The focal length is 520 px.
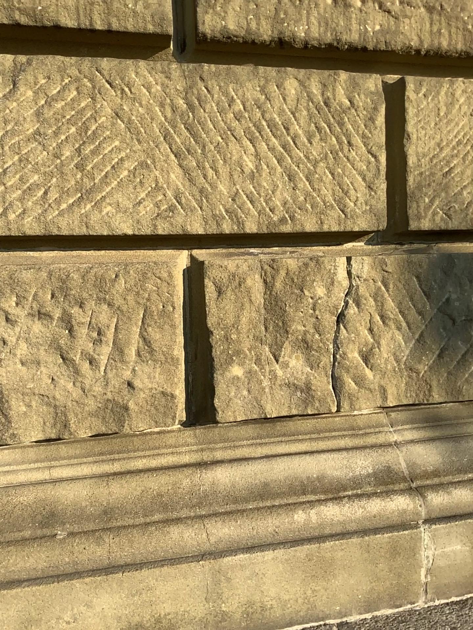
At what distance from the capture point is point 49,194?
1289 mm

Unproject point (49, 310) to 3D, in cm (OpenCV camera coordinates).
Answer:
(-47, 0, 131)

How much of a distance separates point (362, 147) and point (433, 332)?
57 cm

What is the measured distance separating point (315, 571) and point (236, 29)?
144 cm

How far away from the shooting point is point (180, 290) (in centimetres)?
140

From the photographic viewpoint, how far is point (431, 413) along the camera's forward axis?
64.0 inches

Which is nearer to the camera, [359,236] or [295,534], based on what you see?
[295,534]

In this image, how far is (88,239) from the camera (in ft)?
4.62

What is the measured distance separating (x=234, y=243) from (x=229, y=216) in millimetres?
143

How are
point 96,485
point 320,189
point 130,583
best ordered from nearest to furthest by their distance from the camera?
point 130,583, point 96,485, point 320,189

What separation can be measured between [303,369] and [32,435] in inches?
28.6

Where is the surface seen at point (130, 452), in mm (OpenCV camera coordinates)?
(-285, 394, 1424)

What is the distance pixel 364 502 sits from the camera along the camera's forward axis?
1.42m

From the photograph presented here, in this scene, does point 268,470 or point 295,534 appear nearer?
point 295,534

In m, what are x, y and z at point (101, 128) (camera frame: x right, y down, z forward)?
(-0.34, -0.45, 1.31)

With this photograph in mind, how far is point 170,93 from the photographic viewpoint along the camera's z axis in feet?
4.42

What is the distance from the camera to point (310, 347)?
1.46 m

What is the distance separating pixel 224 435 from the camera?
1504 mm

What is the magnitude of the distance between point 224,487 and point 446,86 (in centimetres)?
131

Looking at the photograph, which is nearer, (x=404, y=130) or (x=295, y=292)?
(x=295, y=292)

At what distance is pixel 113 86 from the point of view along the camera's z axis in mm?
1309

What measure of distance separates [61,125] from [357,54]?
2.81ft

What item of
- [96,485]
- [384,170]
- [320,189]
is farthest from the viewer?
[384,170]
